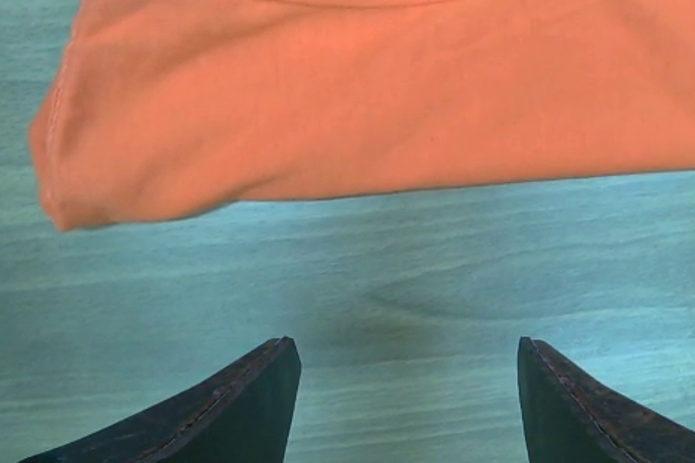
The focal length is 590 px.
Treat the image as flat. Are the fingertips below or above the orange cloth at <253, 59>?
below
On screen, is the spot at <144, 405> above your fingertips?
no
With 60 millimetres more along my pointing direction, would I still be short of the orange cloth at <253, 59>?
yes
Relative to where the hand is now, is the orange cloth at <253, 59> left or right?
left
